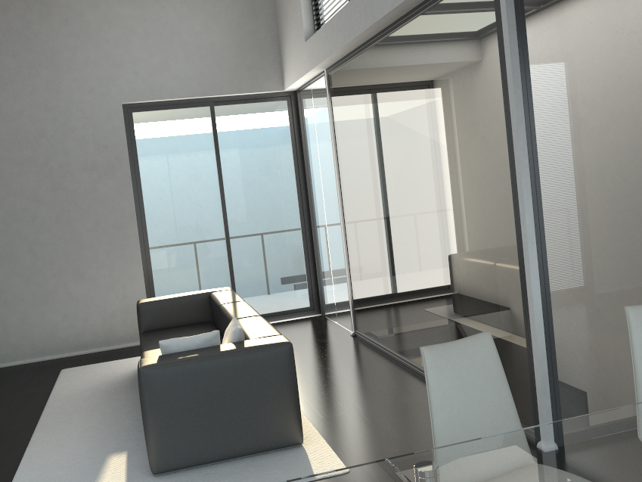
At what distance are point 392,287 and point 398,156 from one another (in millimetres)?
1155

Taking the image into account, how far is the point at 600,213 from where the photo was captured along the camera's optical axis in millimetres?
3728

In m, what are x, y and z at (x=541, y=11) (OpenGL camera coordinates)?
(1.17, 1.22, -3.56)

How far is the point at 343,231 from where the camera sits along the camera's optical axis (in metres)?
6.78

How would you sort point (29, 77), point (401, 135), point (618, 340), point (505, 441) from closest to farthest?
point (505, 441) < point (618, 340) < point (401, 135) < point (29, 77)

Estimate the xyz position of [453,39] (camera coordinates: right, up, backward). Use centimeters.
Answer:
(81, 123, -410)

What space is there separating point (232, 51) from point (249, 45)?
0.72 ft

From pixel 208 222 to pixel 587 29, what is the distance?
5.04 m

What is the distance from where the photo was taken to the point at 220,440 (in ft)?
13.0

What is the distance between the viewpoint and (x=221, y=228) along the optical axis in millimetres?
7807

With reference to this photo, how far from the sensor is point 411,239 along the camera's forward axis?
16.9ft

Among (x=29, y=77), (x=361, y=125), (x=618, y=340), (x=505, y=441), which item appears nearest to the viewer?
(x=505, y=441)

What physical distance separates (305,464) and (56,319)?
4.45m

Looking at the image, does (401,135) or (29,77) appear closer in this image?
(401,135)

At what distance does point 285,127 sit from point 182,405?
185 inches

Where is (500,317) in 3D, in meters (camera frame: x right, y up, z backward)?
(1.06, -0.45, -4.01)

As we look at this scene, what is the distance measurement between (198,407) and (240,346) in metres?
0.42

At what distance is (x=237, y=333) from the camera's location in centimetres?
419

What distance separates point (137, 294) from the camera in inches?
295

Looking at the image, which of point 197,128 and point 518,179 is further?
point 197,128

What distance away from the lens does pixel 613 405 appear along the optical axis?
382 centimetres

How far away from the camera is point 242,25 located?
25.0 ft

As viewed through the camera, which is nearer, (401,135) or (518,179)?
(518,179)
